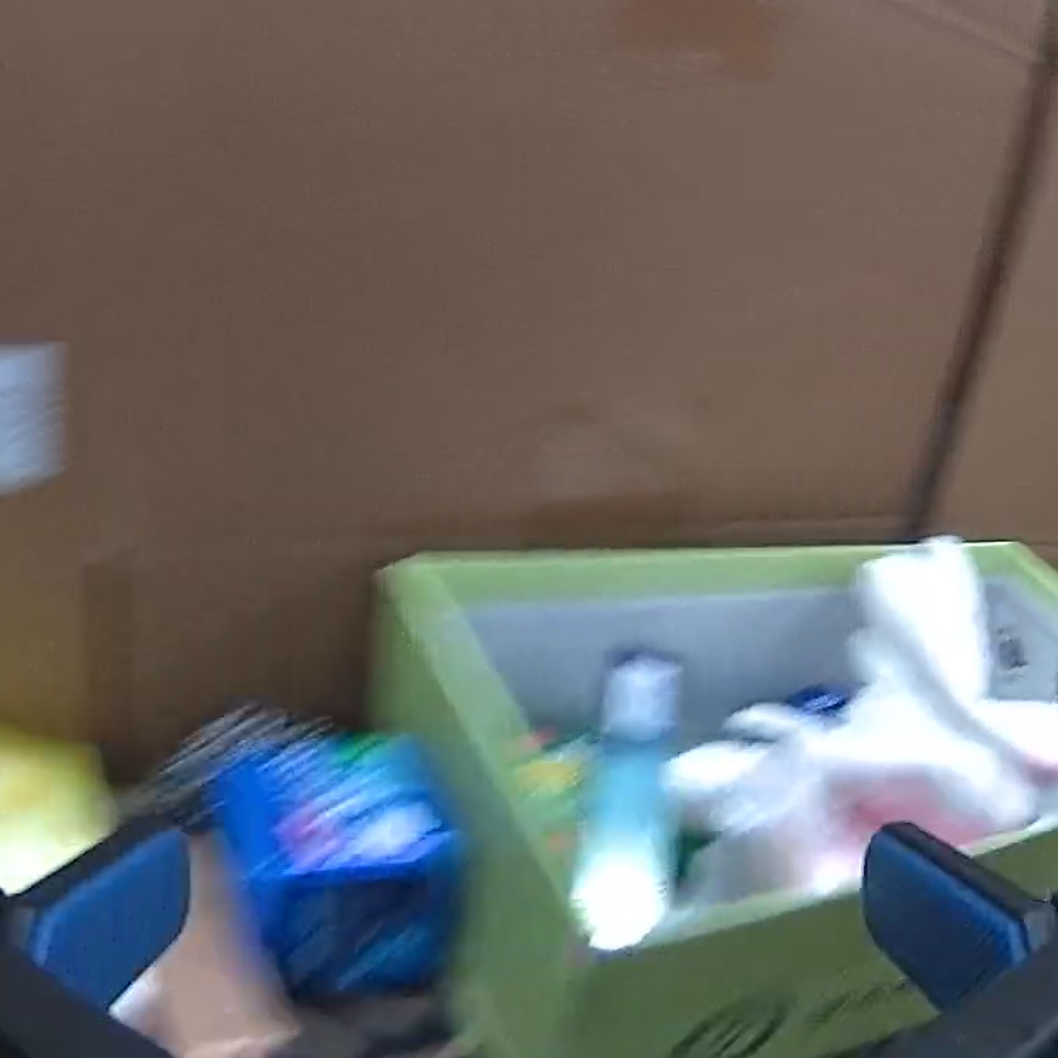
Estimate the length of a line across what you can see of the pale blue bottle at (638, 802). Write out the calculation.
True span ≈ 2.7 cm
Edge pixels: (582, 795), (675, 807)
Apparent span = √((675 - 582)² + (807 - 795)²) = 94 px
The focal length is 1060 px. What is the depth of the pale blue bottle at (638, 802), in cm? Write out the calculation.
Depth = focal length × true span / apparent span = 1060 × 2.7 / 94 = 30.4 cm
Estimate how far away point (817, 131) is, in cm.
33.0
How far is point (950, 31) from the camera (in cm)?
32.9
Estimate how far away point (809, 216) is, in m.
0.346
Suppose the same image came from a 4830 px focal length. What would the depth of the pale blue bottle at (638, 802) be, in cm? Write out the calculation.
Depth = focal length × true span / apparent span = 4830 × 2.7 / 94 = 138.7 cm
